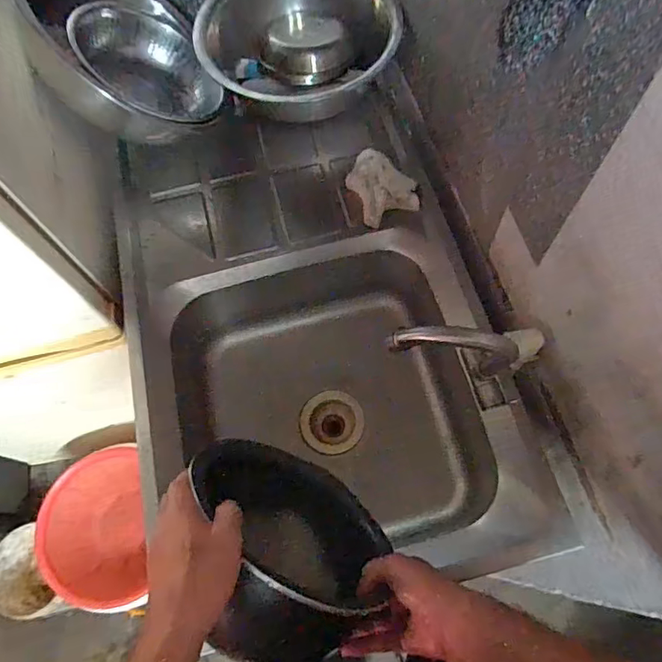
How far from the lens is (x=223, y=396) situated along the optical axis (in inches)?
33.38

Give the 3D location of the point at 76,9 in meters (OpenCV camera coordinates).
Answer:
(-0.373, -0.471, 0.731)

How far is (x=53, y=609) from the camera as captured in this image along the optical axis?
1.209 metres

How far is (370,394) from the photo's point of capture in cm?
86.5

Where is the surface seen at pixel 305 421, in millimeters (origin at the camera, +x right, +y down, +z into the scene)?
(-44, 155, 852)

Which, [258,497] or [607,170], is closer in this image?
[607,170]

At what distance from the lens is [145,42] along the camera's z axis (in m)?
0.836

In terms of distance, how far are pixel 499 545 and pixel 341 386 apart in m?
0.362

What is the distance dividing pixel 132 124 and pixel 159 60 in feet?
0.580

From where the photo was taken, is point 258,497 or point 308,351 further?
point 308,351

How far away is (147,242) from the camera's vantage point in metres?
0.789

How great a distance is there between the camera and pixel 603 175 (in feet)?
1.410

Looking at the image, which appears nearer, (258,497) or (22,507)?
(258,497)

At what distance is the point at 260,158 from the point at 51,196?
0.329 metres

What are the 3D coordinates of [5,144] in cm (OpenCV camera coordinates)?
(-41.9, -24.0, 64.2)

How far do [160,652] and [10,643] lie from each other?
4.712 ft

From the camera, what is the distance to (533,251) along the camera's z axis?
0.588 m

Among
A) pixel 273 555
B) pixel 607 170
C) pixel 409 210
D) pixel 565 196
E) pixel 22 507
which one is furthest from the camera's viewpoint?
pixel 22 507

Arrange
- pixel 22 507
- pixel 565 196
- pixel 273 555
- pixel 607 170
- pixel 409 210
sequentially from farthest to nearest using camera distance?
pixel 22 507
pixel 409 210
pixel 273 555
pixel 565 196
pixel 607 170

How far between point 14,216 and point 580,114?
1.982ft

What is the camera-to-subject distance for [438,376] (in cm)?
82.0

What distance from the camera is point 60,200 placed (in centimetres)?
72.8

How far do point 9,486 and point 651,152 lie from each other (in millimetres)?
1674
